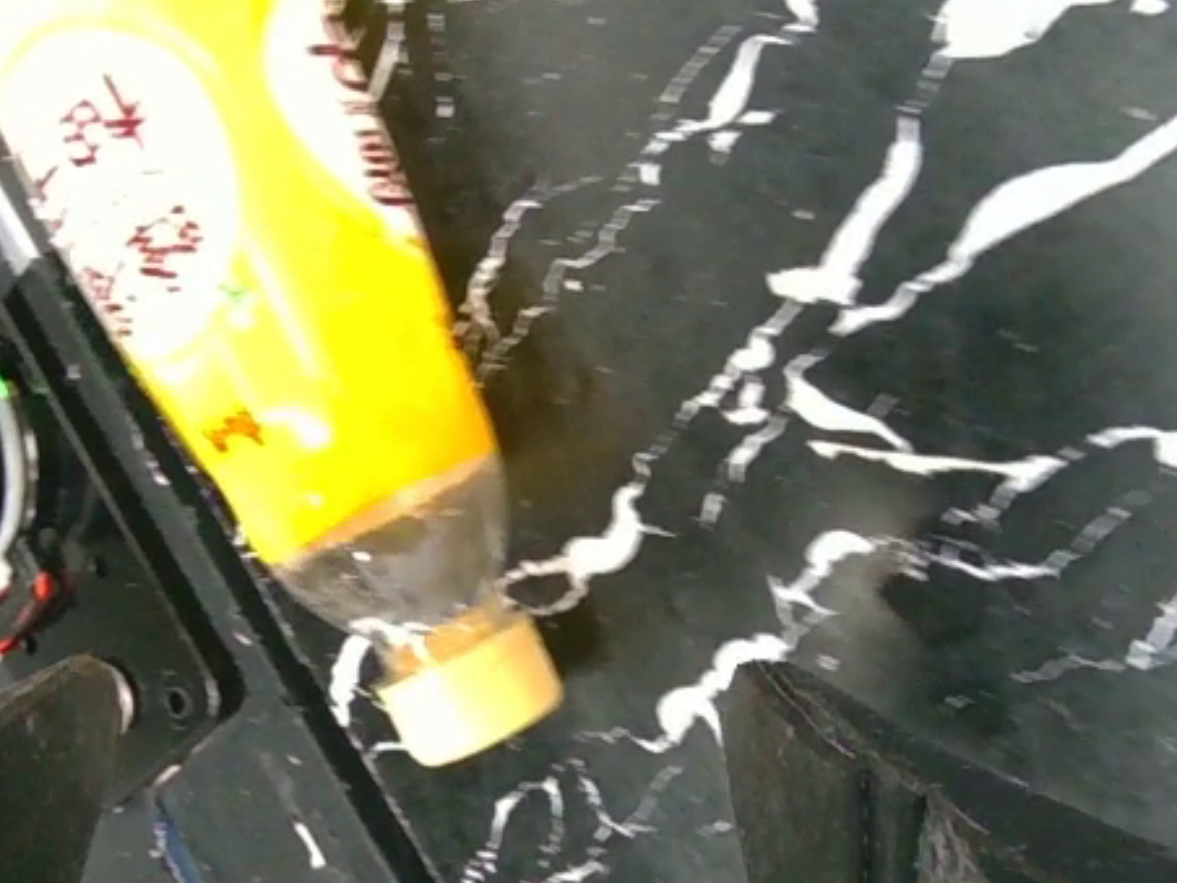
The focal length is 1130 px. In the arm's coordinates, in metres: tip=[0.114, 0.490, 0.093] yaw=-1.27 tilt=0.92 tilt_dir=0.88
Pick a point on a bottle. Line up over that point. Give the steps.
Bottle: at (141, 35)
Going straight down, the gripper lands at: (654, 597)
Gap right in the picture: about -0.060 m
Gap up in the picture: about 0.093 m
Picture right, in the arm's axes = (cos(yaw), sin(yaw)) = (cos(-1.27), sin(-1.27)) = (0.296, -0.955)
Picture up, in the arm's axes = (-sin(yaw), cos(yaw)) = (0.955, 0.296)
Move = gap right * picture right + gap up * picture up = -0.060 * (0.296, -0.955) + 0.093 * (0.955, 0.296) = (0.071, 0.085) m
New position = tip + move = (0.114, 0.490) + (0.071, 0.085) = (0.185, 0.575) m
Length of the move = sqrt(0.071^2 + 0.085^2) = 0.111 m
Lined up to begin with (within 0.02 m)? 0.111 >= 0.02, so no
